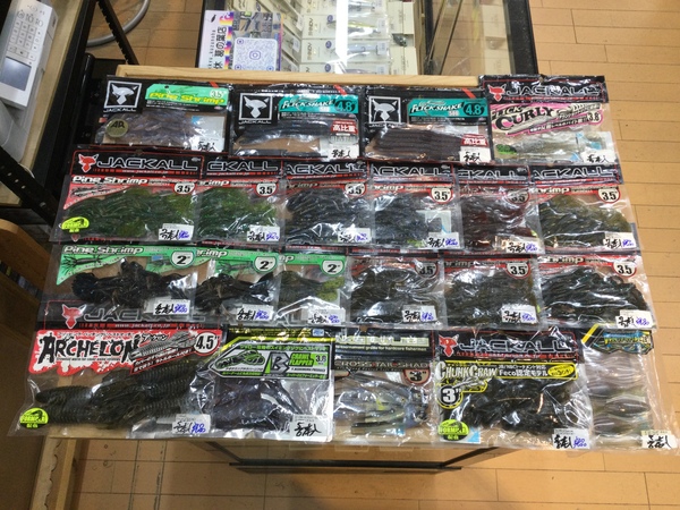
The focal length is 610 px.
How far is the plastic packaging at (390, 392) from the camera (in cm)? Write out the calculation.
Edge pixels: (382, 329), (382, 441)
Physical span ≈ 12.1 cm
Apparent span = 441 - 329 = 112 px
Distance = focal length · physical span / apparent span = 610 · 12.1 / 112 = 65.9 cm
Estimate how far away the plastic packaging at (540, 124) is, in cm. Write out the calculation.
Edge pixels: (489, 119), (610, 119)
Physical span ≈ 15.6 cm
Apparent span = 610 - 489 = 121 px
Distance = focal length · physical span / apparent span = 610 · 15.6 / 121 = 78.6 cm
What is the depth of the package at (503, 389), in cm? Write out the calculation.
Edge pixels: (434, 388), (587, 389)
Physical span ≈ 16.4 cm
Apparent span = √((587 - 434)² + (389 - 388)²) = 153 px
Distance = focal length · physical span / apparent span = 610 · 16.4 / 153 = 65.4 cm
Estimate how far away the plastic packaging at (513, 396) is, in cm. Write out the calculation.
Edge pixels: (435, 388), (587, 388)
Physical span ≈ 16.3 cm
Apparent span = 587 - 435 = 152 px
Distance = focal length · physical span / apparent span = 610 · 16.3 / 152 = 65.4 cm
